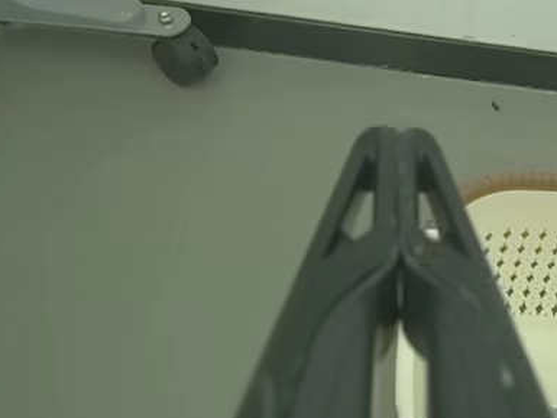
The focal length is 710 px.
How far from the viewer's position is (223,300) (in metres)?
0.579

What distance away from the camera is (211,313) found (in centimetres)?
57.4

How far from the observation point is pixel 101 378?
1.804 feet

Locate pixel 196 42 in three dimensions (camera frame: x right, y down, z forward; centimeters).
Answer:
(-7.9, -16.6, 70.3)

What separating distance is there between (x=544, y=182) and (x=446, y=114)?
10.22 inches

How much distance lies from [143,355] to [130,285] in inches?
2.47

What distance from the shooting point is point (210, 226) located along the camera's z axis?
2.043 ft

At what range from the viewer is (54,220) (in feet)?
2.097

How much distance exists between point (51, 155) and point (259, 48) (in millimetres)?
233

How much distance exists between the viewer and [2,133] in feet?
2.310

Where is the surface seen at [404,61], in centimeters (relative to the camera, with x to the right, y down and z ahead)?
(13.3, -15.4, 71.1)

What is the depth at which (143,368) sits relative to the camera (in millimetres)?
552

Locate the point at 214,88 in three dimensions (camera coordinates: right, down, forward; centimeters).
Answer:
(-6.2, -12.3, 72.4)

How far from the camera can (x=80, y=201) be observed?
25.53 inches

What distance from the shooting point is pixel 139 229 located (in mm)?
627

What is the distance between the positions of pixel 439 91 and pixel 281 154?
0.178 metres
